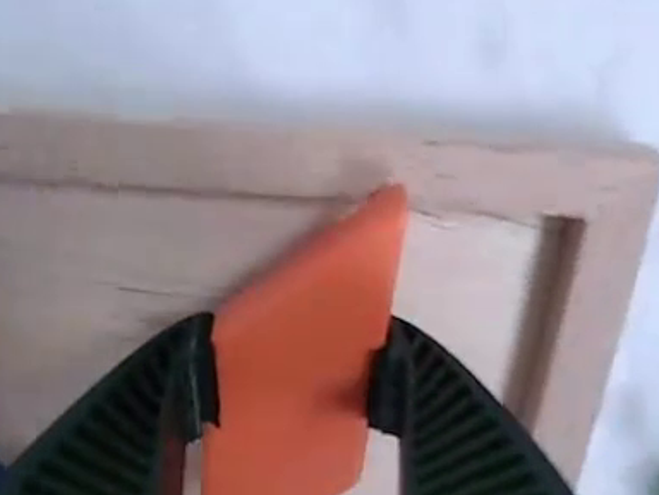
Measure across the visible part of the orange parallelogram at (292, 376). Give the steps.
Actual span ≈ 2.6 cm
Edge pixels: (215, 364), (367, 388)
Span in the image = √((367 - 215)² + (388 - 364)²) = 154 px
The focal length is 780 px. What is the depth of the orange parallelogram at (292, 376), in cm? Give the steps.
Distance from the camera = focal length × actual span / span in the image = 780 × 2.6 / 154 = 13.2 cm
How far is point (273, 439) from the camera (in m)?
0.135
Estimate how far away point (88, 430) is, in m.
0.103
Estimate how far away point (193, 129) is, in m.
0.126
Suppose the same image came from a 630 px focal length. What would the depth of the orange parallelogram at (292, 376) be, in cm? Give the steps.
Distance from the camera = focal length × actual span / span in the image = 630 × 2.6 / 154 = 10.6 cm
